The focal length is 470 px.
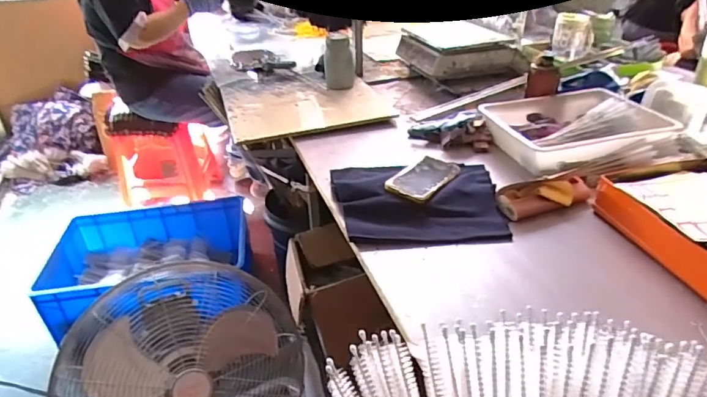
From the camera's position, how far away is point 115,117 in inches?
62.89

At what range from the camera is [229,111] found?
1.16 meters

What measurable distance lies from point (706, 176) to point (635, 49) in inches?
26.76

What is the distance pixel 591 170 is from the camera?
0.86 metres

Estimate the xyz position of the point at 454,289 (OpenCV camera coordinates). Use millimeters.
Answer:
(140, 126, 655)

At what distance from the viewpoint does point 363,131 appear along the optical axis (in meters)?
1.09

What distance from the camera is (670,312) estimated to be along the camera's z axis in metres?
0.60

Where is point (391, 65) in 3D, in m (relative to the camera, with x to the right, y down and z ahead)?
(0.117, -0.406, 1.450)

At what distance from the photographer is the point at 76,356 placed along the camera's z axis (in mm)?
884

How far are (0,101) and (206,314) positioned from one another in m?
1.55

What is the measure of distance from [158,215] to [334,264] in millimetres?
703

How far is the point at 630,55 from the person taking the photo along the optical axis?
1.30 meters

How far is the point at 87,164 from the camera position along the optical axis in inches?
82.33

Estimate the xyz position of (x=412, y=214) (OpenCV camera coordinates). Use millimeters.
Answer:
(97, 26, 778)

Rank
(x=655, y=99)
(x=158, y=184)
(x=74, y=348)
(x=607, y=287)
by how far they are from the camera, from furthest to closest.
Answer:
(x=158, y=184), (x=655, y=99), (x=74, y=348), (x=607, y=287)

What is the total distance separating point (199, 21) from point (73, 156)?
0.80 meters

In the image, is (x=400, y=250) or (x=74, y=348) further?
(x=74, y=348)

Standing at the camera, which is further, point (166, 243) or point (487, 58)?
point (166, 243)

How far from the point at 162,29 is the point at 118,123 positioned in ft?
1.29

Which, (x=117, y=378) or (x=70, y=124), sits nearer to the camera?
(x=117, y=378)

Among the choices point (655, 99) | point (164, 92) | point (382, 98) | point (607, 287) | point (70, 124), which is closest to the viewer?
point (607, 287)

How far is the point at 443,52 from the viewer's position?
1.21 m

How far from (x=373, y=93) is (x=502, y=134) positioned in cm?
39.0
